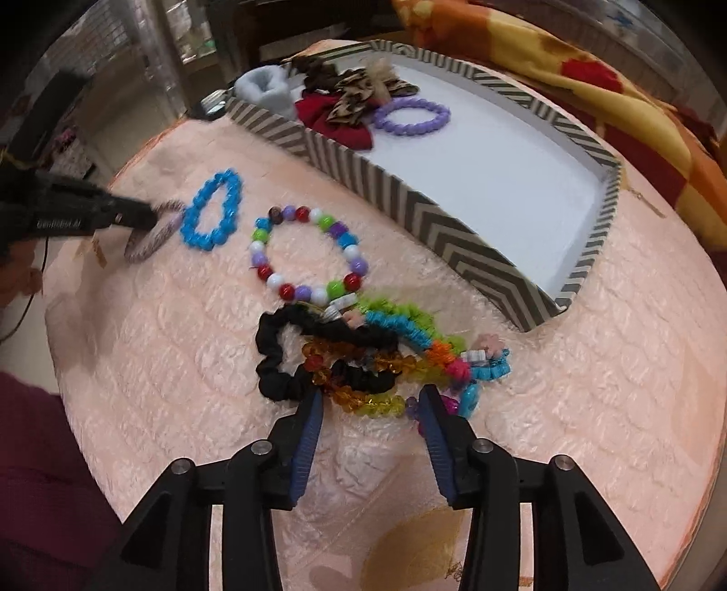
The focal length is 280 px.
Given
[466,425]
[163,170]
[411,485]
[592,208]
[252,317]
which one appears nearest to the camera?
[466,425]

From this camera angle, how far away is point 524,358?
0.433 ft

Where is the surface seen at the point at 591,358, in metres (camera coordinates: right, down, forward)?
(0.140, 0.022, 0.132)

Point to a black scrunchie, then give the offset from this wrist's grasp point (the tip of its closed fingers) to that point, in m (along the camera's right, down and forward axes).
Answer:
(273,359), offset (-0.046, -0.018, 0.000)

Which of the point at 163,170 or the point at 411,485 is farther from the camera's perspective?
the point at 163,170

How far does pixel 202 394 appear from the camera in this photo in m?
0.127

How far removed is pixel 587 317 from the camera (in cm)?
14.0

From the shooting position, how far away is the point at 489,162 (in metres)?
0.178

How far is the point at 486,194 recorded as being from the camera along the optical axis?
0.166m

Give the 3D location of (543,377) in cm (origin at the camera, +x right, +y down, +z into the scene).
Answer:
(9.6, 3.0, 12.9)

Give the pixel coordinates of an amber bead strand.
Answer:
[359, 400]

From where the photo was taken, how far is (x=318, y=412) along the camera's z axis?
108mm

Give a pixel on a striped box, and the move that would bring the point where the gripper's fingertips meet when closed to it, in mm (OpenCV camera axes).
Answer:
(436, 223), offset (33, -84, -3)

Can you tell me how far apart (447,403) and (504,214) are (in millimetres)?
128

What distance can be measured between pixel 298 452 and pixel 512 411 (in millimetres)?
106

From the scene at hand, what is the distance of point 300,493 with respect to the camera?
0.229 ft

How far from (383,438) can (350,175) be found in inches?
5.67

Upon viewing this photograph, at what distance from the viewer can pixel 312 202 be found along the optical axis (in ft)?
0.542

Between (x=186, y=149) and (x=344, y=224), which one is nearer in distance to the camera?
(x=344, y=224)

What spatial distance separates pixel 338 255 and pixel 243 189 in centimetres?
9.6

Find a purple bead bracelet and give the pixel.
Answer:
[411,118]
